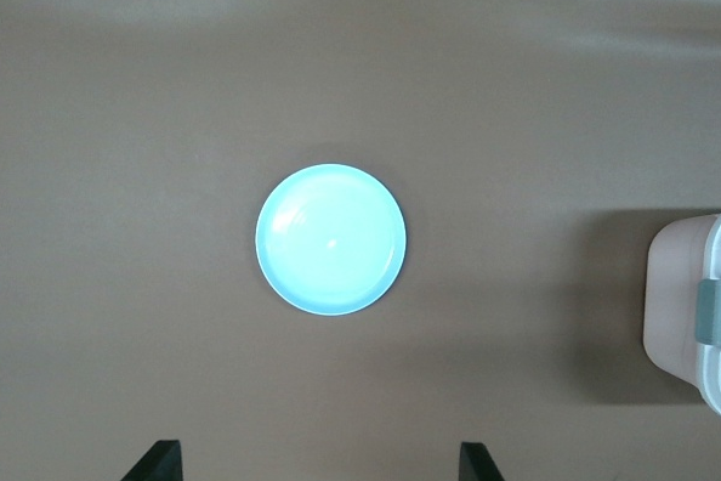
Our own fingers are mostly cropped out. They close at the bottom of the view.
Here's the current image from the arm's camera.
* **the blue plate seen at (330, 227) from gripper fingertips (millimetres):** 448
